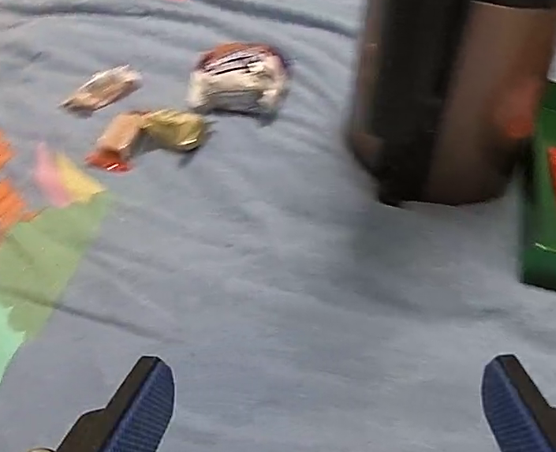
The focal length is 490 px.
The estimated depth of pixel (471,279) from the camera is 10.9 in.
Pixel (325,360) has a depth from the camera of 9.7 in.
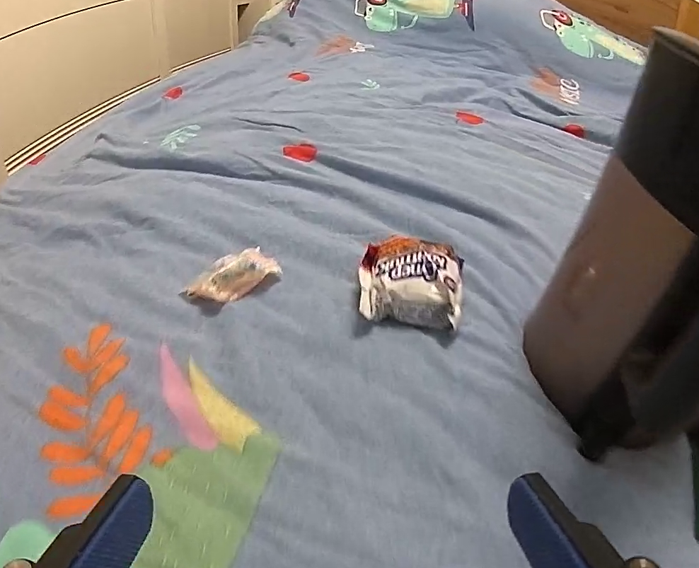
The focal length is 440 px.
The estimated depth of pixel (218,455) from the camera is 8.6 in.
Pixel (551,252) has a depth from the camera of 14.5 in.
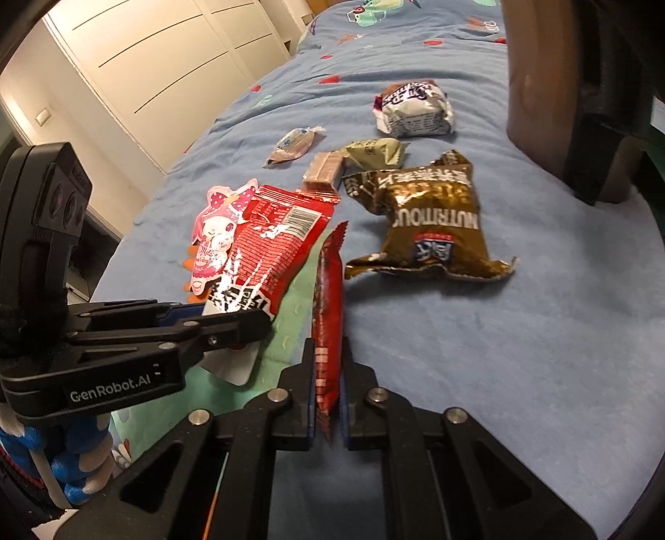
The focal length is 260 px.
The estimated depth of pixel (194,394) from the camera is 5.9 in.
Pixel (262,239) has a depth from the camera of 6.6 in.
